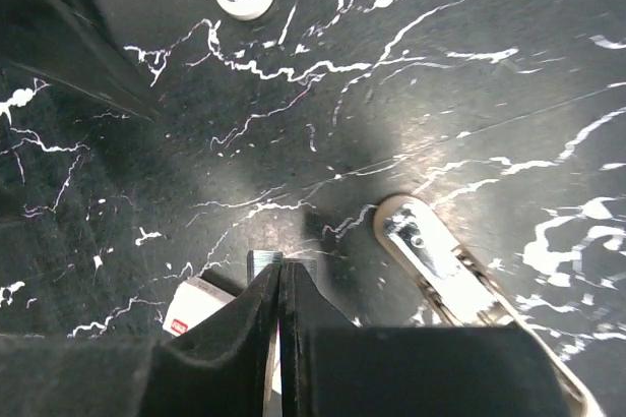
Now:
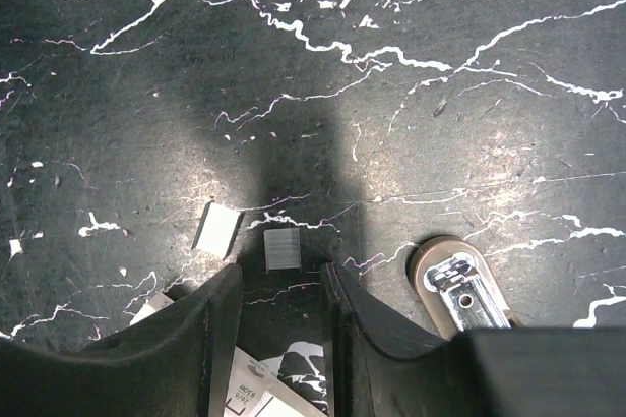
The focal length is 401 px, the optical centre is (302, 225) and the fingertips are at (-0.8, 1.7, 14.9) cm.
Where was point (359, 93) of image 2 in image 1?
[305, 100]
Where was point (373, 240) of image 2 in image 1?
[341, 208]
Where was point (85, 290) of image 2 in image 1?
[147, 284]
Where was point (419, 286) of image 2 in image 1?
[381, 237]
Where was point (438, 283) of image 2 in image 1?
[393, 231]
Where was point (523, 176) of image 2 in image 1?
[450, 134]
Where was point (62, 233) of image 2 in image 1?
[125, 246]
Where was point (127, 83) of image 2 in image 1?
[148, 132]
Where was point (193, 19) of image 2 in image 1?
[182, 79]
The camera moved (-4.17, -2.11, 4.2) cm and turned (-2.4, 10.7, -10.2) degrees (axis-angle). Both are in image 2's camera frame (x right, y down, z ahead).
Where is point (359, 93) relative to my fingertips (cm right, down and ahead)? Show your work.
In image 1: (305, 100)
Lens distortion: small
Without the rotation = (305, 100) rotated by (2.4, -10.7, 10.2) degrees = (254, 76)
Shift in x = 254 − 359 = -105 px
Pixels from centre = 254 − 302 = -48 px
Depth = (focal length × move right − pixels from centre × move ahead) / shift = (401 × (-4.17) − (-48) × 4.2) / (-105) = (-1672.17 − (-201.6)) / (-105) = -1470.57 / (-105) = 14.0 cm
Right of the camera = (x − centre x) × depth / focal length = (359 − 302) × 14.0 / 401 = 2.0 cm
Down from the camera = (y − centre y) × depth / focal length = (93 − 225) × 14.0 / 401 = -4.6 cm
Offset = (right, down, depth) − fingertips = (2.0, -4.6, 14.0) − (-0.8, 1.7, 14.9) = (2.8, -6.3, -0.9) cm
Would the fingertips close on that exact spot? no
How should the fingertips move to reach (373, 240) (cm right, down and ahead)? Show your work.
In image 1: (341, 208)
Lens distortion: small
Without the rotation = (341, 208) rotated by (2.4, -10.7, 10.2) degrees = (270, 192)
Shift in x = 270 − 373 = -103 px
Pixels from centre = 270 − 302 = -32 px
Depth = (focal length × move right − pixels from centre × move ahead) / shift = (401 × (-4.17) − (-32) × 4.2) / (-103) = (-1672.17 − (-134.4)) / (-103) = -1537.77 / (-103) = 14.9 cm
Right of the camera = (x − centre x) × depth / focal length = (373 − 302) × 14.9 / 401 = 2.6 cm
Down from the camera = (y − centre y) × depth / focal length = (240 − 225) × 14.9 / 401 = 0.6 cm
Offset = (right, down, depth) − fingertips = (2.6, 0.6, 14.9) − (-0.8, 1.7, 14.9) = (3.4, -1.1, 0.0) cm
Would the fingertips close on that exact spot? maybe
